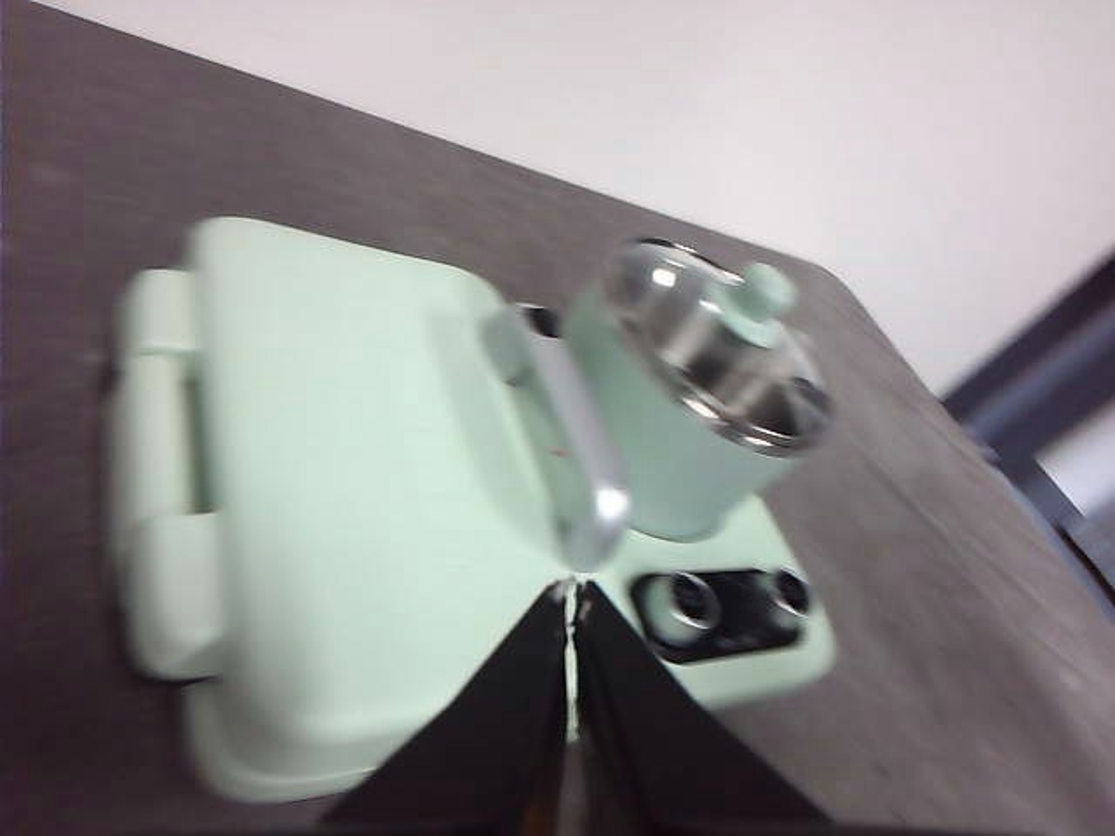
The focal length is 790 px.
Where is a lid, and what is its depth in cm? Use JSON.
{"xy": [702, 326], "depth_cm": 43.4}
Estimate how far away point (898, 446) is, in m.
0.852
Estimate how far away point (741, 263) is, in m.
0.969
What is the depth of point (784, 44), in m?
0.812
